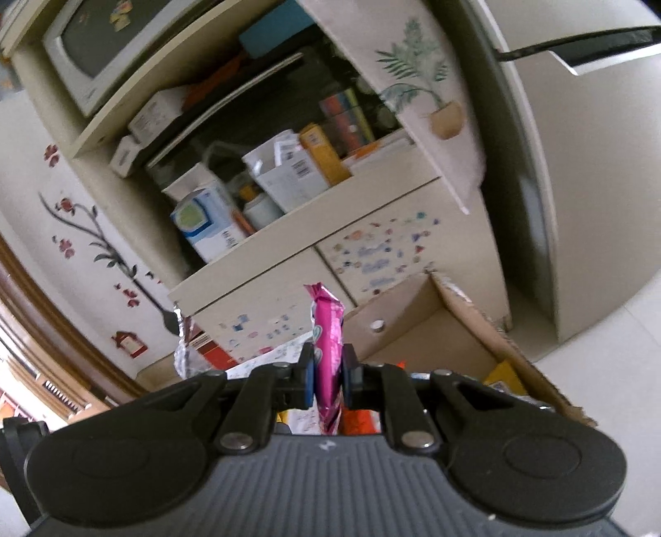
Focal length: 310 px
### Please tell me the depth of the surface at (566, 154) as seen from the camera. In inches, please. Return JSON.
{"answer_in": 11.1}

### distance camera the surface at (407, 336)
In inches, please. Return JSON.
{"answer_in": 15.5}

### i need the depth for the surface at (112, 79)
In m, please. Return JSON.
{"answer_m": 0.306}

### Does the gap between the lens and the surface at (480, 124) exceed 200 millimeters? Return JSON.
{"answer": true}

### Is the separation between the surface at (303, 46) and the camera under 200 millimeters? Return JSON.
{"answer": false}

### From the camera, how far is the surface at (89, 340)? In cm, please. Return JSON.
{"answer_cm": 103.0}

